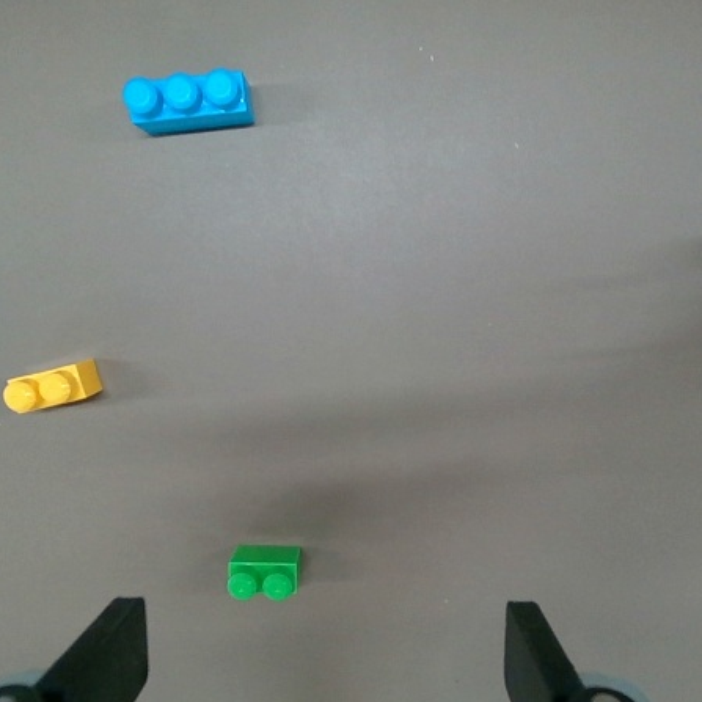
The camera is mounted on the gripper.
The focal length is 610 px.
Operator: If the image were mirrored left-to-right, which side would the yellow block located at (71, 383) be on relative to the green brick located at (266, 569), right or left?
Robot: right
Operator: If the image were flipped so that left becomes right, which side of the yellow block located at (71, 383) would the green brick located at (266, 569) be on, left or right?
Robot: left
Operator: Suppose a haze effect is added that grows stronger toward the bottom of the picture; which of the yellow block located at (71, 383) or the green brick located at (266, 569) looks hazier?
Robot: the green brick
